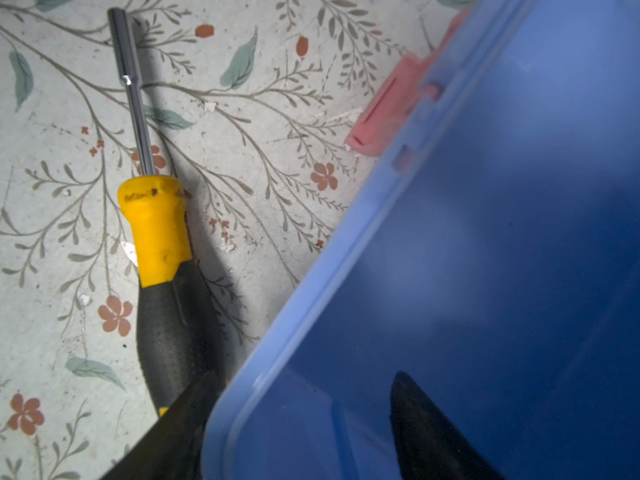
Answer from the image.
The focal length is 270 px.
which of the yellow-and-black screwdriver at pixel x=158, y=232 and pixel x=85, y=377 does the camera see from farther away

pixel x=85, y=377

What depth does the camera see pixel x=205, y=368 at (metres)? Leave out the unit.

0.109

Check whether the distance from the camera to pixel x=471, y=350 is below 0.2 m. (Y/N)

Y

Measure how far pixel x=355, y=381 and pixel x=471, y=350 are from each other. Give it in metres. Leave out the unit.

0.062

Please compute the straight-line distance between pixel x=510, y=450 and the yellow-and-black screwdriver at pixel x=158, y=232. Give it in metres. Leave out the unit.

0.200

